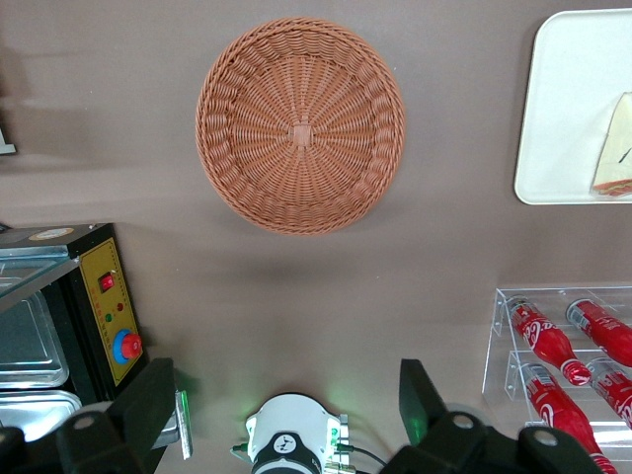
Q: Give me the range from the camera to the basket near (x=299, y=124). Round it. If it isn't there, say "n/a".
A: Roughly 23 in.
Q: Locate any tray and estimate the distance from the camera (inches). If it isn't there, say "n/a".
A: (x=564, y=109), 22 in
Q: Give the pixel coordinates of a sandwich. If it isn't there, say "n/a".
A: (x=614, y=149)
